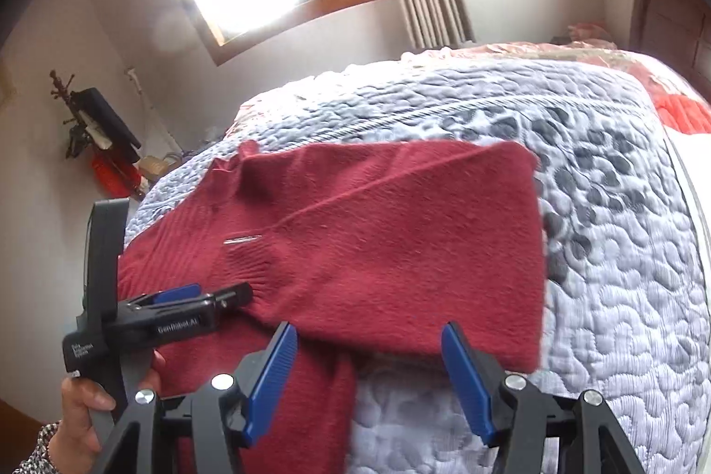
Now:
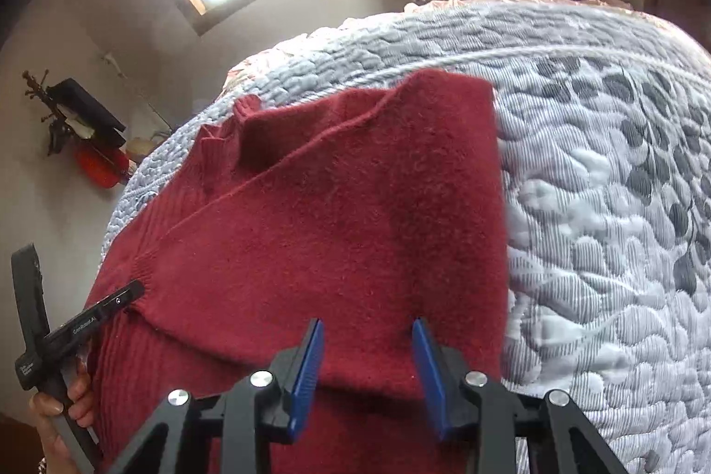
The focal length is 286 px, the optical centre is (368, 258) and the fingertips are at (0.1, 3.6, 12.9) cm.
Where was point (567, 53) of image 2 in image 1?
[468, 107]
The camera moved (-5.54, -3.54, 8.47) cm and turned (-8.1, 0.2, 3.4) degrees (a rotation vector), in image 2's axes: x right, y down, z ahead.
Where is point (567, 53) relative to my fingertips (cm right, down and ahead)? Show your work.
In image 1: (468, 107)
Lens distortion: too large to triangulate
Depth by eye ≈ 12.5 cm
Right of the camera ≈ 14.2 cm
Down from the camera ≈ -14.7 cm
Offset = (right, down, depth) − fingertips = (14.2, -14.7, 12.5) − (0.1, 3.6, 12.9) = (14.1, -18.3, -0.4) cm
Is that point where the fingertips would close? no
